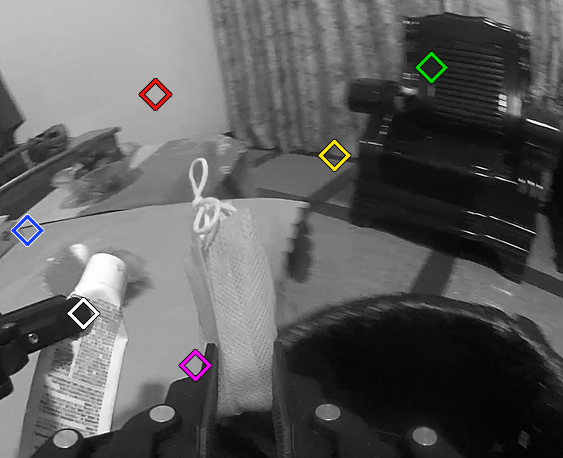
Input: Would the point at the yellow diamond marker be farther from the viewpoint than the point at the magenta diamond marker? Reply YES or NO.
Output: YES
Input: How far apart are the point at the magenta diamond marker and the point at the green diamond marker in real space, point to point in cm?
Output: 170.9 cm
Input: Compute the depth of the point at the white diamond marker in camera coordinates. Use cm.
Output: 13.2 cm
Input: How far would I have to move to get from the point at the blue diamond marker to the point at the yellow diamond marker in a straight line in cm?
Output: 199.5 cm
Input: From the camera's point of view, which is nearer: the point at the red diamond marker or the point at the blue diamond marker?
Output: the point at the blue diamond marker
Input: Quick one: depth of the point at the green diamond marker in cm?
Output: 137.5 cm
